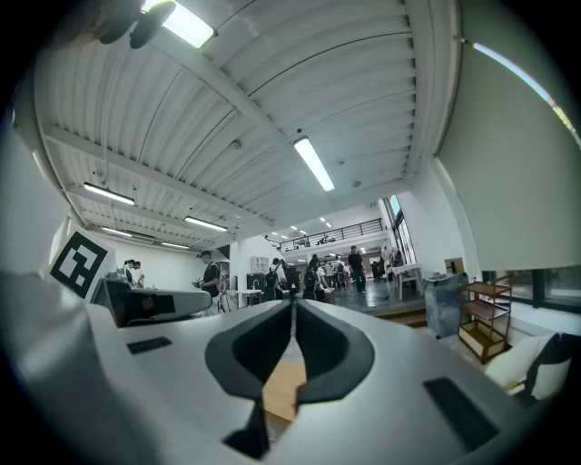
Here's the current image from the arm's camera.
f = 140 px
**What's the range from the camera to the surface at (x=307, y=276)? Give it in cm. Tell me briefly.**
In camera coordinates, the surface at (x=307, y=276) has a depth of 263.1 cm.

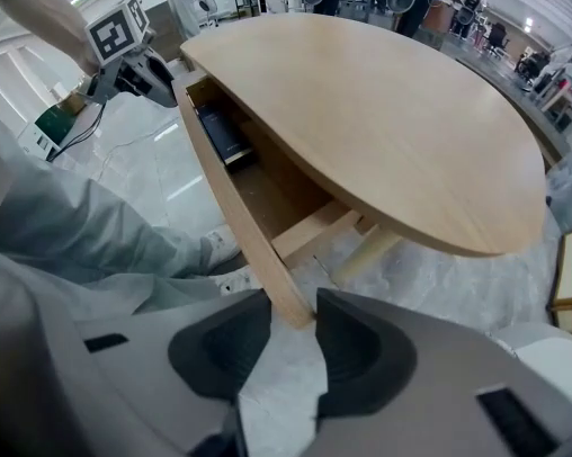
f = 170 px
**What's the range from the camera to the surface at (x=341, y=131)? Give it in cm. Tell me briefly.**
In camera coordinates, the surface at (x=341, y=131) has a depth of 10.5 cm.

